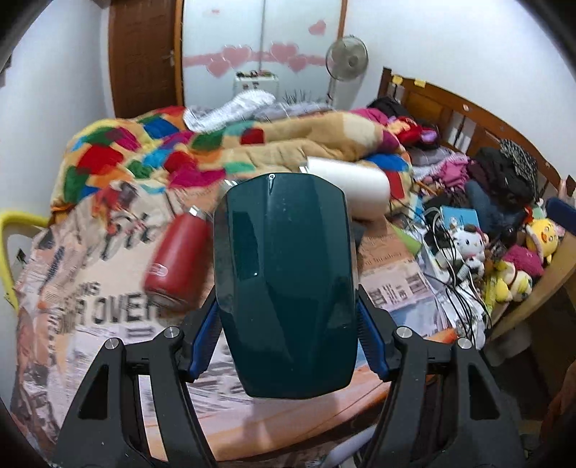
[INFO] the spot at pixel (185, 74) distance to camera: 141.5 cm.
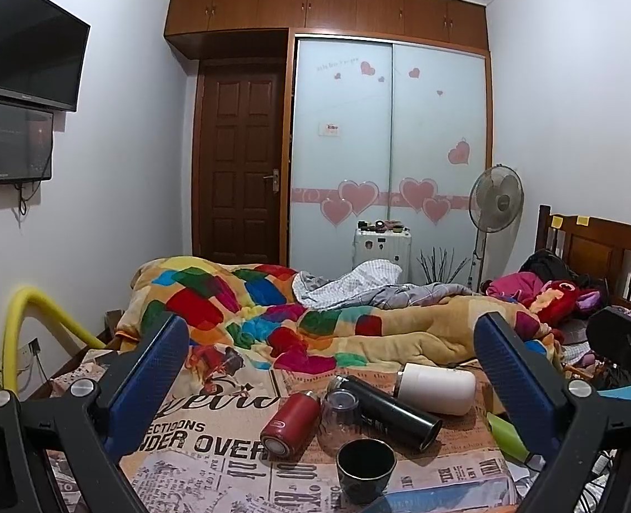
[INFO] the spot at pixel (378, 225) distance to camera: 218.9 cm.
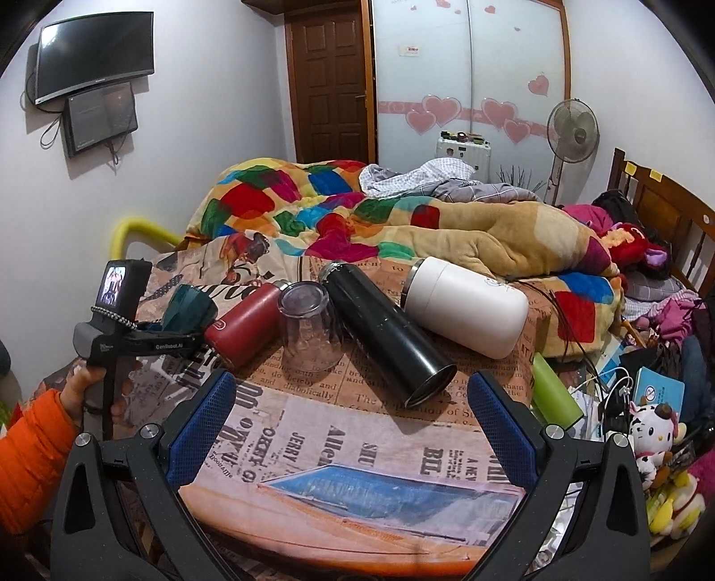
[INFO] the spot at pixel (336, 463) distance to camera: 22.2 cm.
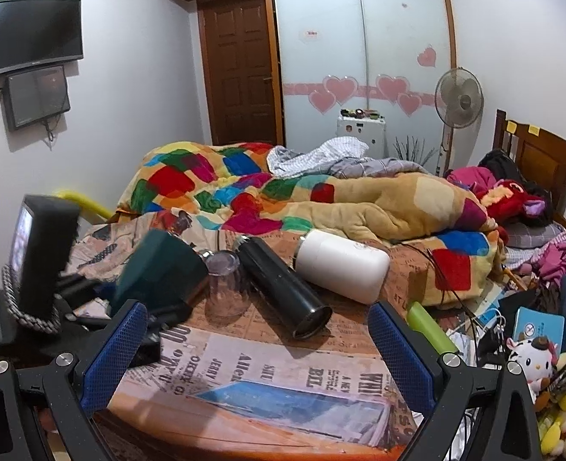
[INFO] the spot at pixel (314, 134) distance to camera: 211.2 cm.
